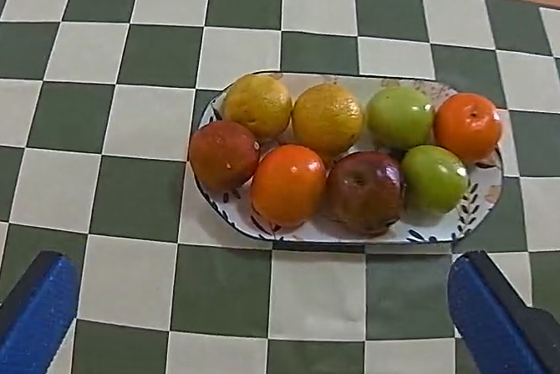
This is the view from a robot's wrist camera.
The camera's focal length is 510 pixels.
[request] Depth reading at the dark red apple @ (x=364, y=187)?
[reply] 377 mm
[request] How broad is the bright orange @ (x=290, y=176)?
[reply] 54 mm
[request] So how far away from us is the bright orange @ (x=290, y=176) in this picture?
[reply] 383 mm
[request] Would a 30 mm slot accommodate the dark red apple @ (x=364, y=187) widthwise?
[reply] no
